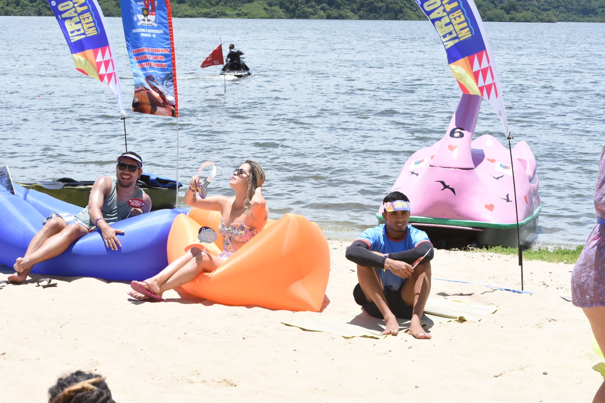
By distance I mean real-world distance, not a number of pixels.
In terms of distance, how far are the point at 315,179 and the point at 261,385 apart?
14.5 metres

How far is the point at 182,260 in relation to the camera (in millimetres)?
9734

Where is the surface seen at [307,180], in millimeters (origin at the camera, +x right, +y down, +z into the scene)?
(89, -339, 21281)

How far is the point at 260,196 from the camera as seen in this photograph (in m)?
9.95

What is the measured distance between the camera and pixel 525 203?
14.6m

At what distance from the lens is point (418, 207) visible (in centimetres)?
1403

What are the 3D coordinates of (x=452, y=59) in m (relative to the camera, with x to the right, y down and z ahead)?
(1.27, -1.21, 11.03)

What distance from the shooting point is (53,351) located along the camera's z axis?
7703mm

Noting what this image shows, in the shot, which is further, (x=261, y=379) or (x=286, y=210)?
(x=286, y=210)

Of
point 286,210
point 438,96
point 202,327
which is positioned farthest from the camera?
point 438,96

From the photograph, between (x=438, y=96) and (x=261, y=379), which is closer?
(x=261, y=379)

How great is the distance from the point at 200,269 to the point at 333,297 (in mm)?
1211

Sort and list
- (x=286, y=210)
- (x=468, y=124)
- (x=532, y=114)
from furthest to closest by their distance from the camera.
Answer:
(x=532, y=114), (x=286, y=210), (x=468, y=124)

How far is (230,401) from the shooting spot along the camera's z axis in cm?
663

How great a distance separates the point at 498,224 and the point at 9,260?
5.24m

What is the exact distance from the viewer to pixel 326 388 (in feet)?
22.7

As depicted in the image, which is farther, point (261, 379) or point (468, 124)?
point (468, 124)

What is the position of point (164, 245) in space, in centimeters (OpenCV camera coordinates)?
(-112, 35, 1053)

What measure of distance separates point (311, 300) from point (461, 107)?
608 centimetres

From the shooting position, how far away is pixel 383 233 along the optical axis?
907cm

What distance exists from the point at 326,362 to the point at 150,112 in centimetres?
450

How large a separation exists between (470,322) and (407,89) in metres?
33.2

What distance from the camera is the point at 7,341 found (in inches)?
314
